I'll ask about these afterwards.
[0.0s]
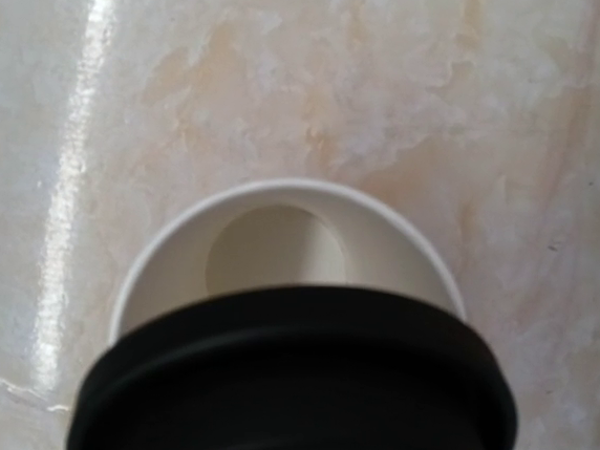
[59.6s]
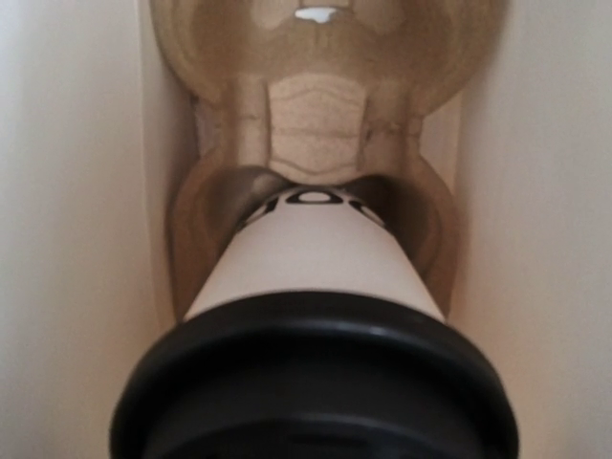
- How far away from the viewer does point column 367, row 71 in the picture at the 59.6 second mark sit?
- 16.3cm
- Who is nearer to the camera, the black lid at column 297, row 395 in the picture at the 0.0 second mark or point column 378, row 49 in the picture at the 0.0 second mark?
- The black lid at column 297, row 395 in the picture at the 0.0 second mark
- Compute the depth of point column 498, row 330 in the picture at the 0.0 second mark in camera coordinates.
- 24.4cm
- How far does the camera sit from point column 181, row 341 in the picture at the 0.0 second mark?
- 7.2cm
